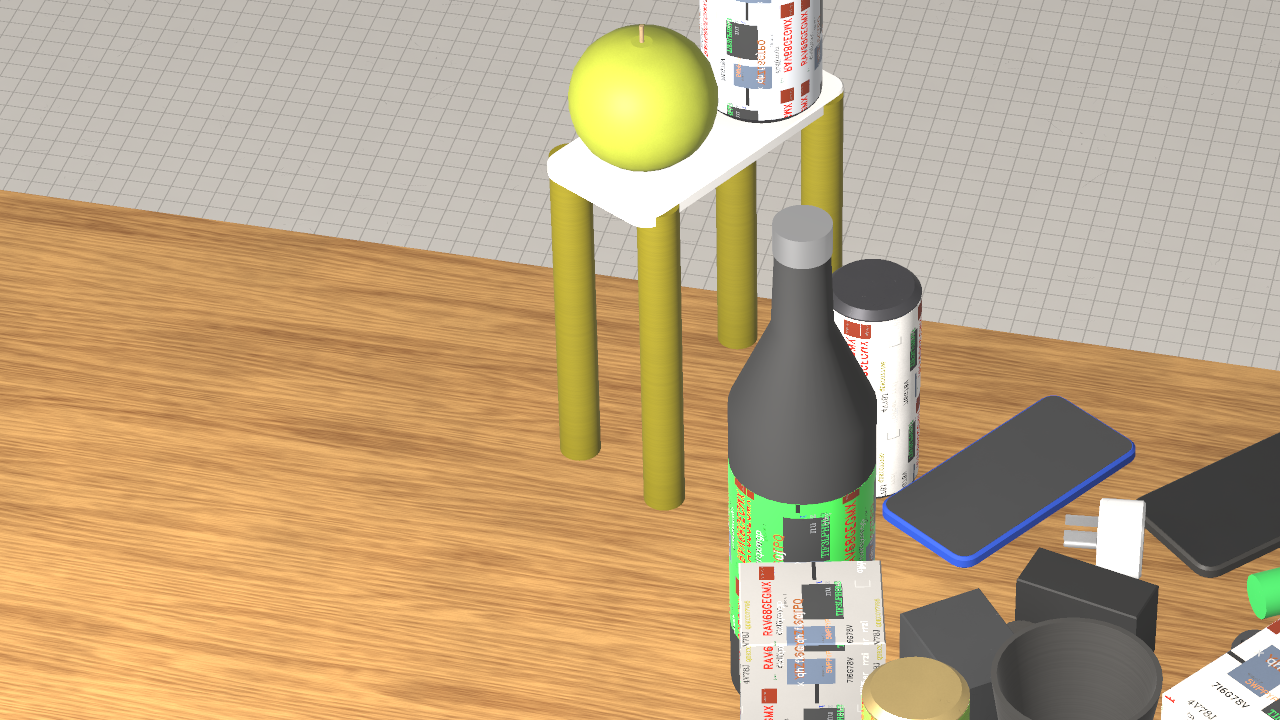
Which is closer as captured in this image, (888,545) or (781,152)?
(888,545)

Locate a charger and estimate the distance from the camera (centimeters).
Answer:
[1112,535], 262.8 centimeters

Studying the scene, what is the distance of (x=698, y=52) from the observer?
8.462 feet

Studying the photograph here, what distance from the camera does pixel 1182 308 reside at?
4.110 m

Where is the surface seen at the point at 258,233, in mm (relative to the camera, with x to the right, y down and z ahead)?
(-227, -75, 2904)

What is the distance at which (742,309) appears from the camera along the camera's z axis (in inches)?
109.93

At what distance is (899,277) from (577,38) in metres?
1.814

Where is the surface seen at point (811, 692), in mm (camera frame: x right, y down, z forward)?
(86, 167, 2456)

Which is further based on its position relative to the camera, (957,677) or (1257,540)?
(1257,540)

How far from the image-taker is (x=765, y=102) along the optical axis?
8.594ft

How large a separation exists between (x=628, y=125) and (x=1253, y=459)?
42.0 centimetres

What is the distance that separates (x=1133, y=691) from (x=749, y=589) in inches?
8.14

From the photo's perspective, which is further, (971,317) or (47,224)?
(971,317)

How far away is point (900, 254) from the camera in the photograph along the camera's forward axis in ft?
13.695

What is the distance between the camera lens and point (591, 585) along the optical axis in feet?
8.712

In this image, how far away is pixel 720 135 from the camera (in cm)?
262.6

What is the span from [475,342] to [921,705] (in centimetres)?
52.6

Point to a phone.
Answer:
(1008, 481)

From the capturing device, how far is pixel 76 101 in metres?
4.370
